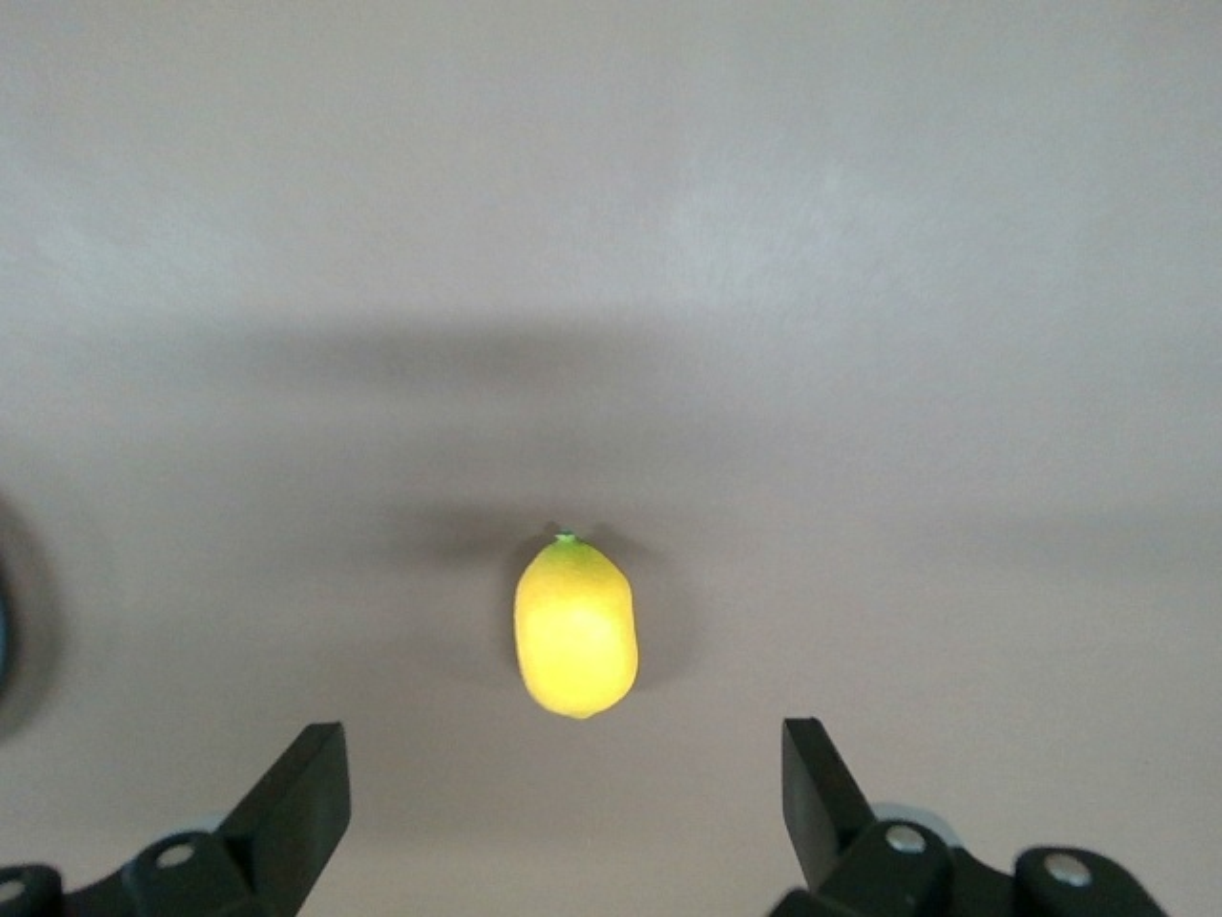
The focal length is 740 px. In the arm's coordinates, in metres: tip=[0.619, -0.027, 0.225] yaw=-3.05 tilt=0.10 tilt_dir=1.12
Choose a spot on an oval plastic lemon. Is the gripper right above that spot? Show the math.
Oval plastic lemon: pixel (575, 629)
Going straight down, the gripper lands at: (613, 487)
Error right in the image ≈ -0.015 m
Error up in the image ≈ -0.053 m
Image right, in the arm's axes = (cos(yaw), sin(yaw)) = (cos(-3.05), sin(-3.05)) = (-0.996, -0.091)
Image up, in the arm's axes = (-sin(yaw), cos(yaw)) = (0.091, -0.996)
Move = error right * image right + error up * image up = -0.015 * (-0.996, -0.091) + (-0.053) * (0.091, -0.996) = (0.010, 0.054) m
New position = tip + move = (0.619, -0.027) + (0.010, 0.054) = (0.629, 0.027) m
Length of the move = sqrt(0.010^2 + 0.054^2) = 0.055 m
Lined up (within 0.02 m)? 0.055 >= 0.02, so no
